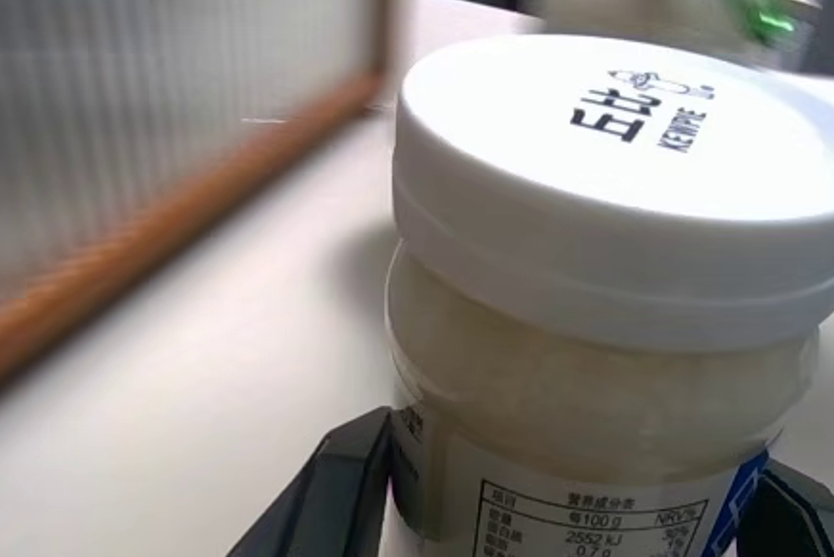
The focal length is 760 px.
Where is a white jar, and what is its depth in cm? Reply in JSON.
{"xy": [634, 219], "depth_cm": 6.5}
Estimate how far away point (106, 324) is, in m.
0.214
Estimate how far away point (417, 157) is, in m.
0.075
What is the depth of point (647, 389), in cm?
7.6
